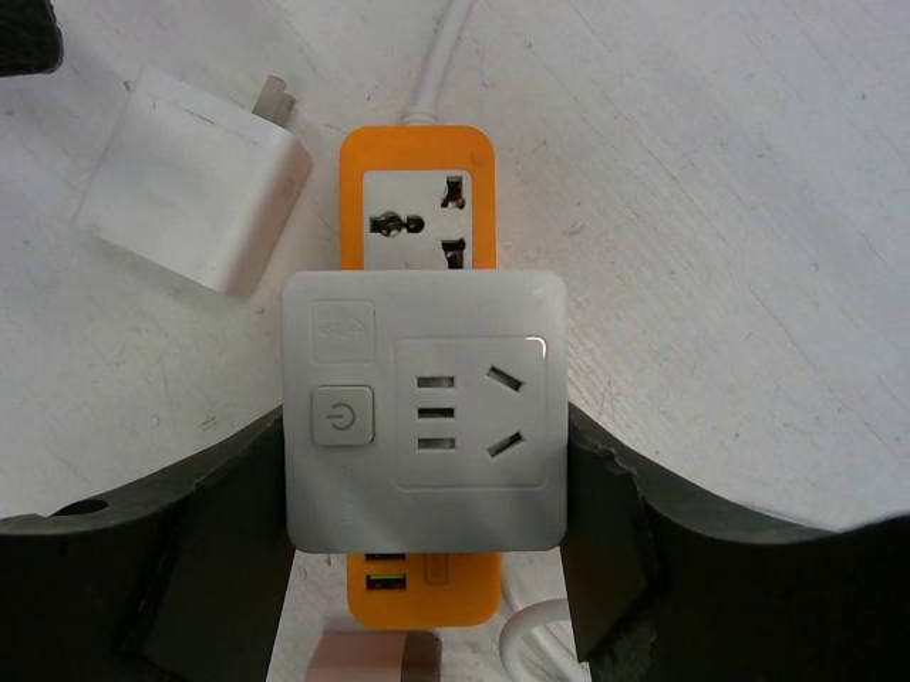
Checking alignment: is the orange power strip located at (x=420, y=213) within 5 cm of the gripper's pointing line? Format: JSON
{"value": true}
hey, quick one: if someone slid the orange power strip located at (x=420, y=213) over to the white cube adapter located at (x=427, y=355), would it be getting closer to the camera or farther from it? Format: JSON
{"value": "closer"}
